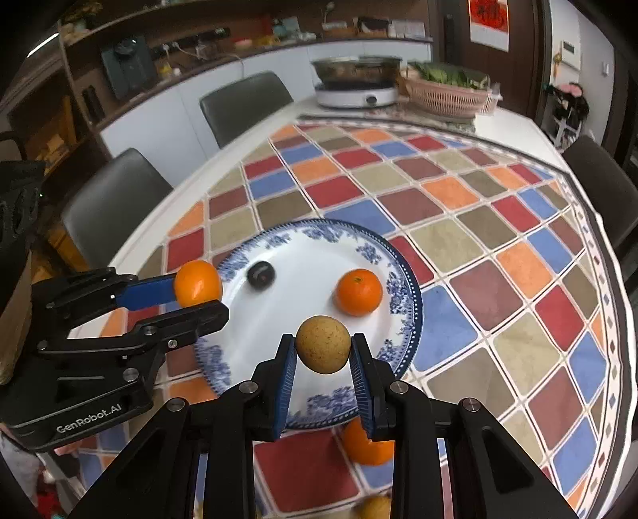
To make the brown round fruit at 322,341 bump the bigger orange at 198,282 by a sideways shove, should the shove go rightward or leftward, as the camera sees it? Leftward
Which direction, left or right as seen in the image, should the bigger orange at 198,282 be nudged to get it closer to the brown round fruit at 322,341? Right
